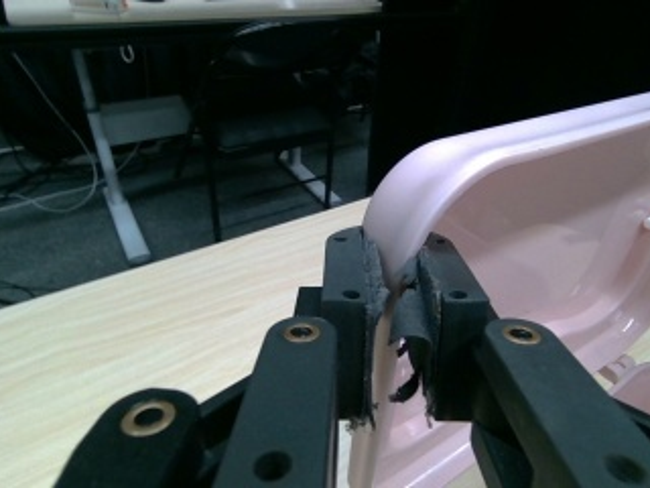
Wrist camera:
How much further away from here is the surface at 137,112 than the surface at 494,421? Give it in m. Tell me briefly. 1.53 metres.
How much further away from here is the surface at 287,204 than the surface at 301,62? Give it in m. Tell me briefly. 0.58 metres.
Range to the surface at 181,208? Give it in m. Tell me briefly. Approximately 1.80 metres.
What's the straight distance from the surface at 301,62 over to the surface at 137,112? Give it in m. Tell me briefly. Around 0.68 metres.
how far away is the surface at 273,137 from the camera in this shot
Give it in m. Answer in a sentence. I'd say 1.36 metres.
How far is the surface at 230,184 located from the surface at 181,208? Give it in m. Tell me briefly. About 0.26 metres, straight-line.
